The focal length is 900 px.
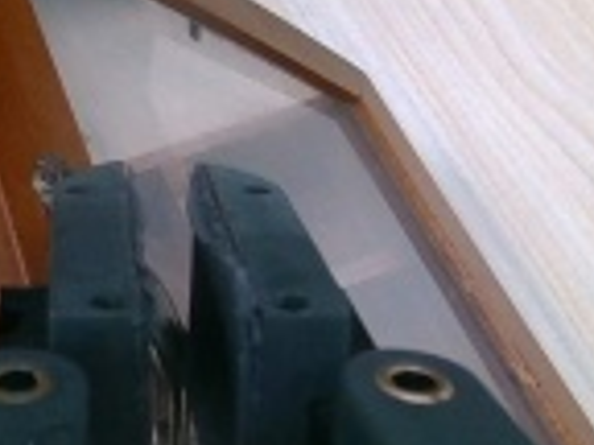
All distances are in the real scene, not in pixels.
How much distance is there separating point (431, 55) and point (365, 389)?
13.38 inches

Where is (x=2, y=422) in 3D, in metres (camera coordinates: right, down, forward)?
(-0.021, 0.015, 0.063)

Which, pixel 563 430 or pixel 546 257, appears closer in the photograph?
pixel 563 430

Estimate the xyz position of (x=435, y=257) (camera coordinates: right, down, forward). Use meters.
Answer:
(0.042, 0.011, 0.309)

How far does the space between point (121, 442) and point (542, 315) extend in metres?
0.280

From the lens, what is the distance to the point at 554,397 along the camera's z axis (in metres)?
0.281

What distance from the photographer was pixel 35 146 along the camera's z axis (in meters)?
0.155

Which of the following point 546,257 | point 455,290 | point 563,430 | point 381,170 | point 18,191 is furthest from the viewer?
point 546,257

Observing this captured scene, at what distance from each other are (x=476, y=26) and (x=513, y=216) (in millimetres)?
94

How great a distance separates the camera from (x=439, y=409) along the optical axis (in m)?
0.072

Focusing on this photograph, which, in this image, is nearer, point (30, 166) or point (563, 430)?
point (30, 166)

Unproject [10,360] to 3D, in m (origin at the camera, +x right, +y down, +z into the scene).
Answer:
(-0.023, 0.011, 0.070)

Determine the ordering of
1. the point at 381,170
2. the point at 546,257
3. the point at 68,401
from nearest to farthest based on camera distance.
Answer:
the point at 68,401, the point at 381,170, the point at 546,257

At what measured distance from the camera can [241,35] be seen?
29.4 centimetres

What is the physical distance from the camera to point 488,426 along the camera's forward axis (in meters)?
0.071

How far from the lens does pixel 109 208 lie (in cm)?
9.7

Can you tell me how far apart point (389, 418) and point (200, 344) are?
0.029 m

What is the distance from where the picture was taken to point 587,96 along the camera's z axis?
391 mm

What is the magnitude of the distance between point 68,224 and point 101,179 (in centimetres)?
1.8

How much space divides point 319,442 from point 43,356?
0.085 ft

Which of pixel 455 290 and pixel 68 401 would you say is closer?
pixel 68 401

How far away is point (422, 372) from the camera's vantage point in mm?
77

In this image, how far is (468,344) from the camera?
0.286 meters
